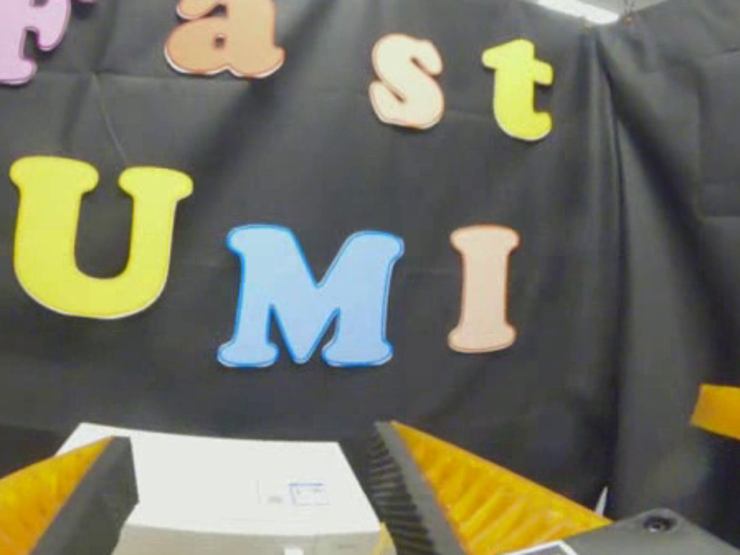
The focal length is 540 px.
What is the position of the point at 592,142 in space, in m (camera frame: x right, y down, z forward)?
(0.635, -0.387, 1.332)

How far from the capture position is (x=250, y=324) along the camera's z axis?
1033 millimetres

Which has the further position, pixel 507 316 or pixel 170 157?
pixel 507 316

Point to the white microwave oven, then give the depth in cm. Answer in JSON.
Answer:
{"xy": [230, 547], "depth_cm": 52.7}

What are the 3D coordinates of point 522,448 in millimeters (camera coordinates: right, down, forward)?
(401, 492, 1235)

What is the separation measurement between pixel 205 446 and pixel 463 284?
2.280 feet

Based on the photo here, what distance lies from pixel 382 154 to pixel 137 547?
98.8 cm

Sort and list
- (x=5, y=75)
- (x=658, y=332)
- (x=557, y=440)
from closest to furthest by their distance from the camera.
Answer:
1. (x=5, y=75)
2. (x=658, y=332)
3. (x=557, y=440)

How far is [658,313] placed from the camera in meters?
1.086

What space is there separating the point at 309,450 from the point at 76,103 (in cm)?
87.4

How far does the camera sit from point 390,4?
3.981 ft

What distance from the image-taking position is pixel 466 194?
1226 mm

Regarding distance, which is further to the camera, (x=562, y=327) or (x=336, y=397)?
(x=562, y=327)

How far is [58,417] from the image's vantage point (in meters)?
0.875

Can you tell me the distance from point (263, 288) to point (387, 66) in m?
0.668

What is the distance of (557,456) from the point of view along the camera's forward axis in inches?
49.58

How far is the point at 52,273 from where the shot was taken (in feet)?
2.831

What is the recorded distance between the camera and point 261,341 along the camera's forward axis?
1.042 meters
